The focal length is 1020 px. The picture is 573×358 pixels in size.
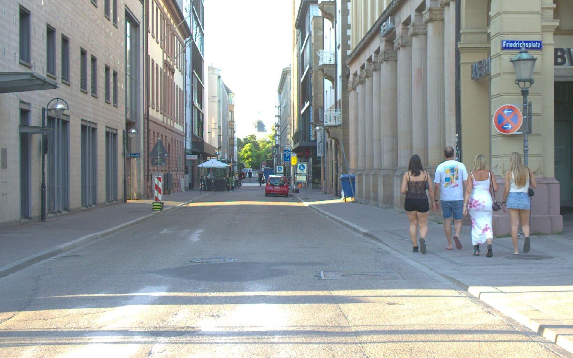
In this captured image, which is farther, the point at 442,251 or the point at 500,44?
the point at 500,44

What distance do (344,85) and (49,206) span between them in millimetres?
37017

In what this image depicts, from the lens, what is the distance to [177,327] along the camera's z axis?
31.2ft

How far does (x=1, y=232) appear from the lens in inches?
965

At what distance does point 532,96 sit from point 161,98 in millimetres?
44592

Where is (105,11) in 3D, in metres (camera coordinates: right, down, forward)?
(-7.19, -6.54, 41.02)

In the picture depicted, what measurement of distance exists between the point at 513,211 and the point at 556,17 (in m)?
5.66

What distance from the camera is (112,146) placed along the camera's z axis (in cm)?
4263

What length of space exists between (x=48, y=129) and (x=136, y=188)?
93.4 feet

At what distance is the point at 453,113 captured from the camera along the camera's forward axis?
93.6 feet

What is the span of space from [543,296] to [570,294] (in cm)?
46

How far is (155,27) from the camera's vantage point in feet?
193

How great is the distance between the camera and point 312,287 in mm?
12696

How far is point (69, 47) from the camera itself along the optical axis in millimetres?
33473

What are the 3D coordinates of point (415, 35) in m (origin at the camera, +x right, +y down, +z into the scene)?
(4.39, -4.63, 34.18)

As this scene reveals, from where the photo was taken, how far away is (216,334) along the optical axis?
918cm

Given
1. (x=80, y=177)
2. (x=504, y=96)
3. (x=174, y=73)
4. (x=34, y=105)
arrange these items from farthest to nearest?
(x=174, y=73)
(x=80, y=177)
(x=34, y=105)
(x=504, y=96)

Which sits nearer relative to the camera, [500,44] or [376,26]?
[500,44]

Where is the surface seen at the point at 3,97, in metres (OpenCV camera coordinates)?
(-6.95, -1.93, 25.30)

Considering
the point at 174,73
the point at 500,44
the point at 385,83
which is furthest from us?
the point at 174,73

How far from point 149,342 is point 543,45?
556 inches

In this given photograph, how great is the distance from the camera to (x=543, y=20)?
2071 cm
